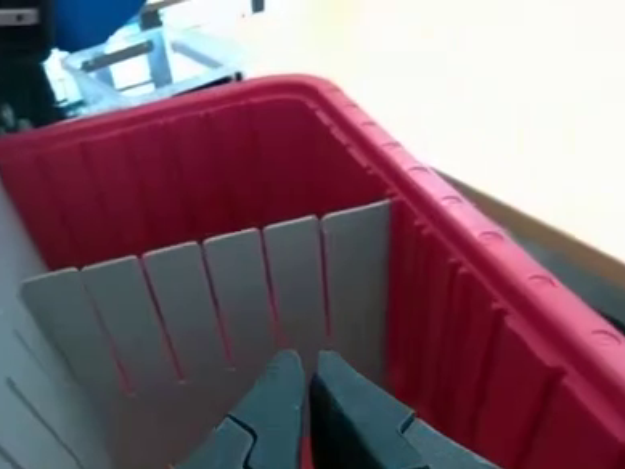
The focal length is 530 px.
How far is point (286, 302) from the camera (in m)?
0.31
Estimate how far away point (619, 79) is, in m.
0.70
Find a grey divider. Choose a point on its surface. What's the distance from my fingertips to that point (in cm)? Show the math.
Where the fingertips would meet: pixel (314, 374), depth ~ 10.9 cm
Grey divider: pixel (354, 227), depth ~ 28.4 cm
Ahead = object depth - fingertip depth = 28.4 - 10.9 = 17.5 cm
Right of the fingertips ~ 3.9 cm
Down from the fingertips ~ -5.0 cm
Distance = sqrt(ahead**2 + right**2 + down**2) = sqrt(17.5**2 + 3.9**2 + (-5.0)**2) = 18.6 cm
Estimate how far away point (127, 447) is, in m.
0.35
